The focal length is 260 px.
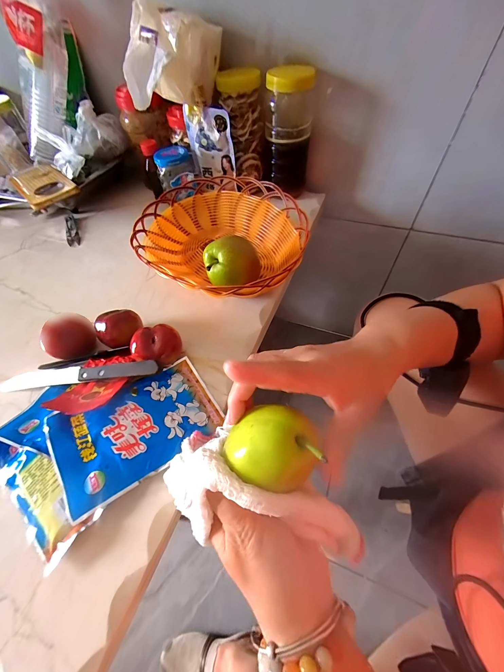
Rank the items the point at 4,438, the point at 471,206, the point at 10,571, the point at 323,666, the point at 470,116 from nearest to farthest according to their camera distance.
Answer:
the point at 323,666 < the point at 10,571 < the point at 4,438 < the point at 470,116 < the point at 471,206

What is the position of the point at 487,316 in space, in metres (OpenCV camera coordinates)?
(0.255, -0.021, 0.280)

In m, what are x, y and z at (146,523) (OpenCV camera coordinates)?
(-0.090, 0.161, 0.223)

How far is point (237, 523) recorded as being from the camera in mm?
171

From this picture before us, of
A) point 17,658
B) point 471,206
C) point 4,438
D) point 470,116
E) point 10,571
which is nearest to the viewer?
point 17,658

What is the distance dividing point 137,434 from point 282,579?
15.8 cm

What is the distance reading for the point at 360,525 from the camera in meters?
0.582

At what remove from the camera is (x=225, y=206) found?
0.422 m

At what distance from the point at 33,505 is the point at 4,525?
0.114ft

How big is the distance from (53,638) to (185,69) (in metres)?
0.618

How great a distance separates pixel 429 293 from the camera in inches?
23.42

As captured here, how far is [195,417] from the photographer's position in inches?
10.20

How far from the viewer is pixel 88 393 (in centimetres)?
26.0

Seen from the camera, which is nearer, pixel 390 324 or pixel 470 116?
pixel 390 324

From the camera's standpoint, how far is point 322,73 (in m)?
0.391

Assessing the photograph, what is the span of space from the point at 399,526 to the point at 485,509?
1.260 feet

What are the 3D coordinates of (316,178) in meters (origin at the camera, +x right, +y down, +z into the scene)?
(0.133, -0.325, 0.534)

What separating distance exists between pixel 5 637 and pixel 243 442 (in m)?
0.229

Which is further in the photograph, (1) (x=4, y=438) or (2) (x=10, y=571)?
(1) (x=4, y=438)

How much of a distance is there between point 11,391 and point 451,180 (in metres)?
0.724

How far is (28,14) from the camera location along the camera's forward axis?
1.290 ft

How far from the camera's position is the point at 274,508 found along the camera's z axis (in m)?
0.167
